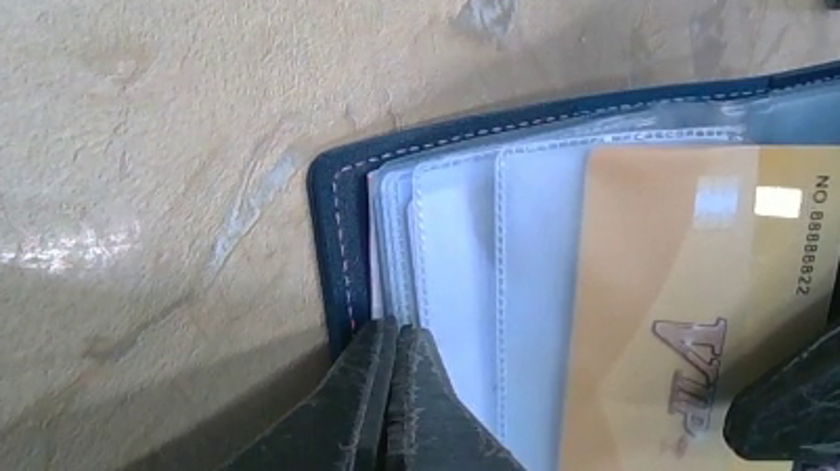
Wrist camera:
the gold-tan VIP card seen at (706,243) lateral offset from the jaws = 6.0 centimeters to the right
forward gripper travel left to the gold-tan VIP card seen at (706,243) = 1.8 centimeters
